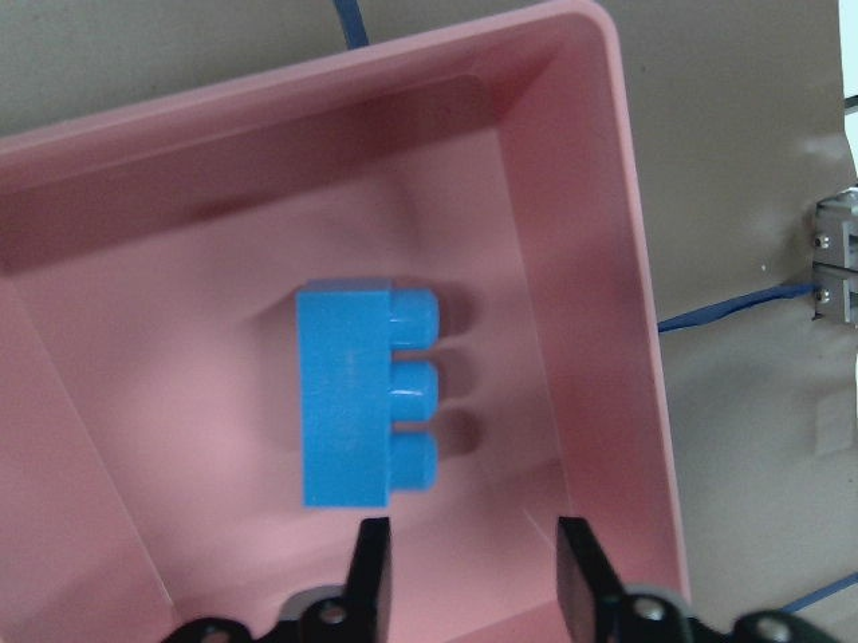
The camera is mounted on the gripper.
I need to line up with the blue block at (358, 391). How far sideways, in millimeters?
Left: 45 mm.

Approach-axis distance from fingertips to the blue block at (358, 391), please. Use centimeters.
11.0 cm.

